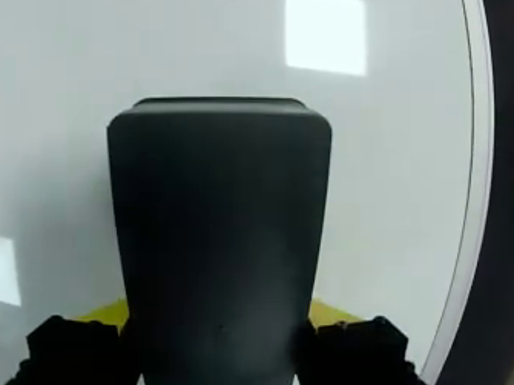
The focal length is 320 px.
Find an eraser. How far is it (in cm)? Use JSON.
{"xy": [220, 272], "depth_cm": 7.7}
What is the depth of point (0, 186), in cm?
11.4
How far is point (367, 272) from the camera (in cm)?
11.9
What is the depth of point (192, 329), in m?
0.082
